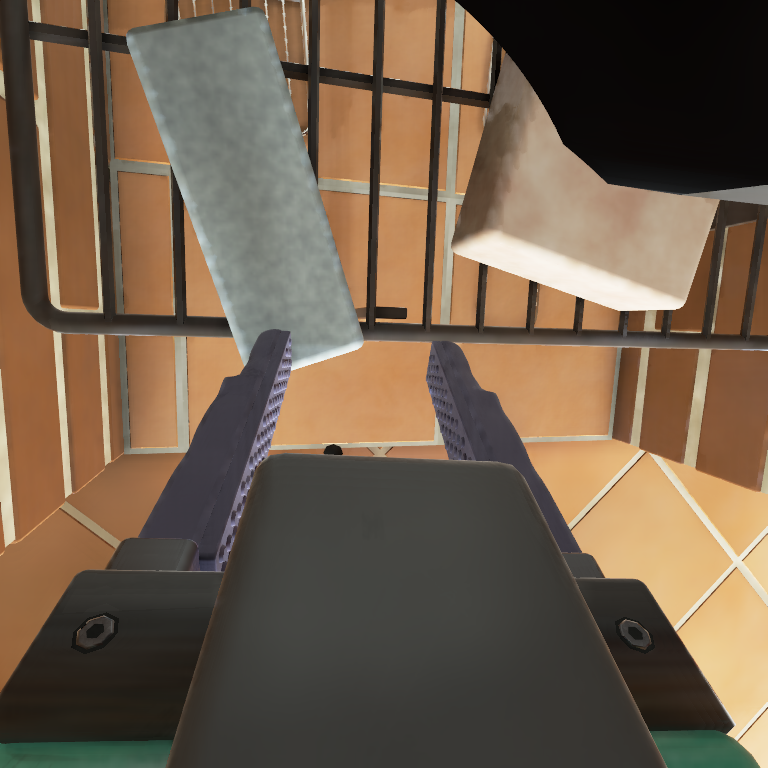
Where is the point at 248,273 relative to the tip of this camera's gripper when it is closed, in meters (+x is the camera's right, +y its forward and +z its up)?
(-0.043, 0.001, 0.032)

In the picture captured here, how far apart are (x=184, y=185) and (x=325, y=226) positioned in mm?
52

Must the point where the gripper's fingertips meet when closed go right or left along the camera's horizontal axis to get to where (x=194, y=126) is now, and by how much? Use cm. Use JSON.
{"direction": "left", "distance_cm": 5.9}

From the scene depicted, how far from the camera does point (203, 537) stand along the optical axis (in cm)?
7.8

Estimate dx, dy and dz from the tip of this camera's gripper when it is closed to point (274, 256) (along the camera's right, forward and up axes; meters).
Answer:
(-0.034, 0.002, 0.038)

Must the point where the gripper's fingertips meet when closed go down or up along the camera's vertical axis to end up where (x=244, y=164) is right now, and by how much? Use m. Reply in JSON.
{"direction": "up", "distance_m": 0.071}

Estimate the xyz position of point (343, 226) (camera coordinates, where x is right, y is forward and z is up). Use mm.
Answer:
(-37, 406, 145)

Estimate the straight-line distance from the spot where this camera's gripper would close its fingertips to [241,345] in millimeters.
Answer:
48

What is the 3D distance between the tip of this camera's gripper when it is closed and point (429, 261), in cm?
8.3

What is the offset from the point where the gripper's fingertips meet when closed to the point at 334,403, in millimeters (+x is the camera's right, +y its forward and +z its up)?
(-39, 260, -30)

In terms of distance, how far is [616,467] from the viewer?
55.3 centimetres

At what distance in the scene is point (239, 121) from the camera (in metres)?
0.161

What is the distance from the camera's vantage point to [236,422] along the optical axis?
107mm

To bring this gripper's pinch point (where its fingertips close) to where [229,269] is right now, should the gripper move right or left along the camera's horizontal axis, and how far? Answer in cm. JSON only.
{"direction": "left", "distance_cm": 5.0}

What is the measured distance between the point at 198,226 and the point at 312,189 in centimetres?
4.5

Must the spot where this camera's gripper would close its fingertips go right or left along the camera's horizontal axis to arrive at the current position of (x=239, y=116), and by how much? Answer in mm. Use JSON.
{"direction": "left", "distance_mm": 44}

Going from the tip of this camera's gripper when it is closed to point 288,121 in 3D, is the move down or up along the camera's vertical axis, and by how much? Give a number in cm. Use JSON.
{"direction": "up", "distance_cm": 8.7}

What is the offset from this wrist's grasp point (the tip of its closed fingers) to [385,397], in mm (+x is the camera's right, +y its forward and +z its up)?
(10, 270, -24)

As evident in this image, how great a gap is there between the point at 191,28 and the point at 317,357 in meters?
0.123

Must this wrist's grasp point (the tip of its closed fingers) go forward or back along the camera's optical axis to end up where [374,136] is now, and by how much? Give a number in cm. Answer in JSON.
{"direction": "forward", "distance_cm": 4.2}
